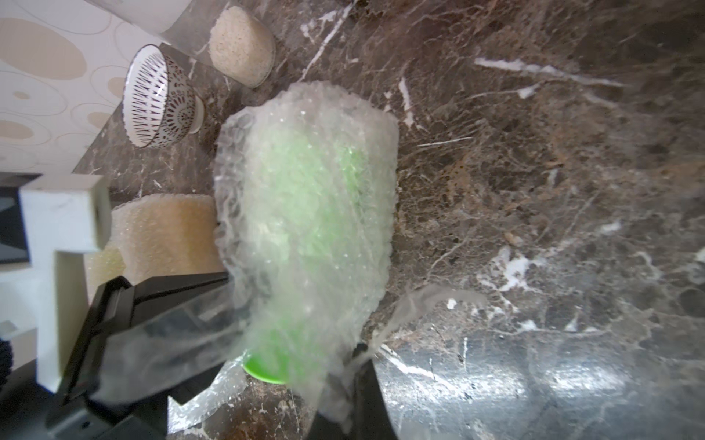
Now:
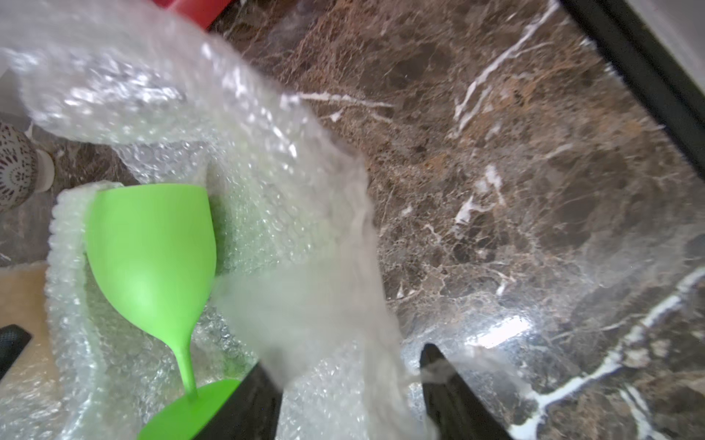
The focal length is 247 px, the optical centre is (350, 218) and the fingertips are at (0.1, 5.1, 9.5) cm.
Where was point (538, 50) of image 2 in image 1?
out of view
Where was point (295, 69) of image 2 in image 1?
[479, 30]
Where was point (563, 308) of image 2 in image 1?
out of view
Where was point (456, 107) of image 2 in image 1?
out of view
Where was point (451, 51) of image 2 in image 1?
out of view
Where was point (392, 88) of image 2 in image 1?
[629, 61]
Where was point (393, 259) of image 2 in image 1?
[572, 282]
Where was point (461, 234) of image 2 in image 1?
[701, 277]
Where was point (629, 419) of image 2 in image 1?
out of view
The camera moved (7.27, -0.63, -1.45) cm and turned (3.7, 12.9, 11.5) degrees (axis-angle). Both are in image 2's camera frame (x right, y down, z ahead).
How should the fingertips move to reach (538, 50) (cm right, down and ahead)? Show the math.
Match in image 1: out of view, so can't triangulate
Depth ≈ 16.6 cm
Right of the camera ≈ 12.7 cm
Down from the camera ≈ -10.5 cm
From the fingertips = (right, down, depth) - fingertips = (12.7, -10.5, 16.6) - (0.1, 5.1, 9.5) = (12.6, -15.6, 7.1) cm
If I closed now, would that point be between the fingertips? no
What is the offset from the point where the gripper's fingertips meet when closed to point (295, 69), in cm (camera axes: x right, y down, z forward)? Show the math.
Match in image 1: (479, 30)
Lens distortion: small
Corrected for the turn = (479, 30) rotated by (-3.7, -12.9, -11.5) degrees = (378, 51)
Parallax in x = 378 - 295 = 83 px
Pixels from centre = 378 - 350 = 28 px
Depth = (focal length * move right - pixels from centre * move ahead) / parallax = (247 * 7.27 - 28 * (-1.45)) / 83 = (1795.69 - (-40.6)) / 83 = 1836.29 / 83 = 22.1 cm
Right of the camera ≈ -5.0 cm
Down from the camera ≈ -12.4 cm
From the fingertips = (right, down, depth) - fingertips = (-5.0, -12.4, 22.1) - (0.1, 5.1, 9.5) = (-5.1, -17.5, 12.6) cm
If I closed now, would that point be between the fingertips? no
